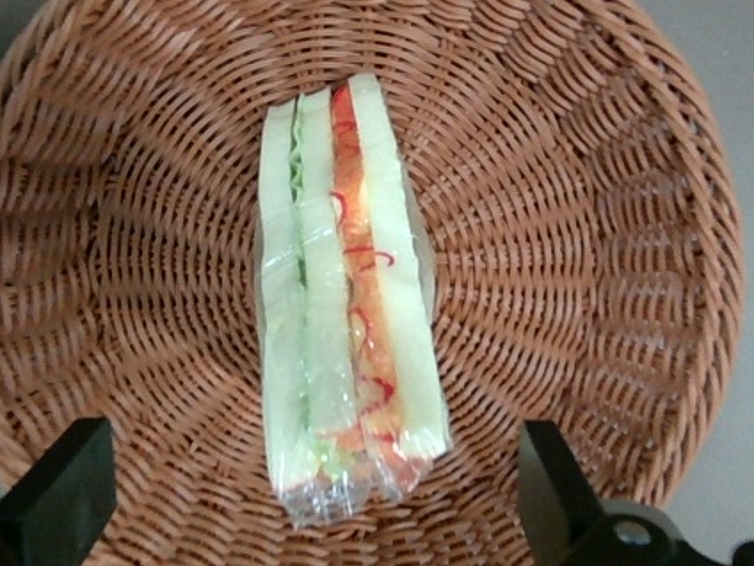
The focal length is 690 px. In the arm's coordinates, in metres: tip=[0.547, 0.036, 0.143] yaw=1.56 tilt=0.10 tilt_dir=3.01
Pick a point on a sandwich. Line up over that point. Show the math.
Sandwich: at (338, 299)
Where the gripper would land: (325, 404)
Offset right in the image: about 0.003 m
Offset up in the image: about 0.023 m
Image right, in the arm's axes = (cos(yaw), sin(yaw)) = (cos(1.56), sin(1.56)) = (0.011, 1.000)
Image up, in the arm's axes = (-sin(yaw), cos(yaw)) = (-1.000, 0.011)
Move = offset right * image right + offset up * image up = 0.003 * (0.011, 1.000) + 0.023 * (-1.000, 0.011) = (-0.023, 0.003) m
Goal = tip + move = (0.547, 0.036) + (-0.023, 0.003) = (0.524, 0.039) m
Distance to move = sqrt((-0.023)^2 + 0.003^2) = 0.023 m
Lined up before moving (within 0.02 m)? 0.023 >= 0.02, so no
